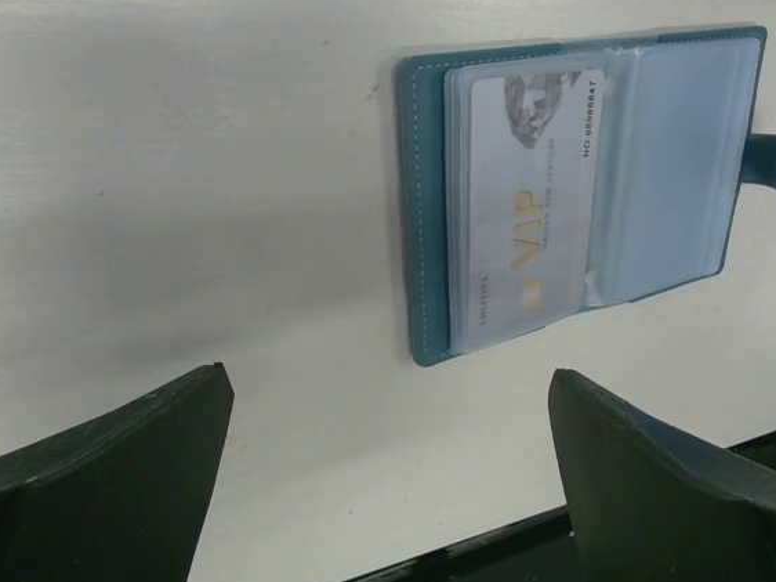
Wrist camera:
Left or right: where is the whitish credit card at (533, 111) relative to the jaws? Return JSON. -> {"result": "right"}
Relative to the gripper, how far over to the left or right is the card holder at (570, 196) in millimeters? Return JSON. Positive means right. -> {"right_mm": 60}
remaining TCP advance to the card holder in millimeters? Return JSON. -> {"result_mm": 82}
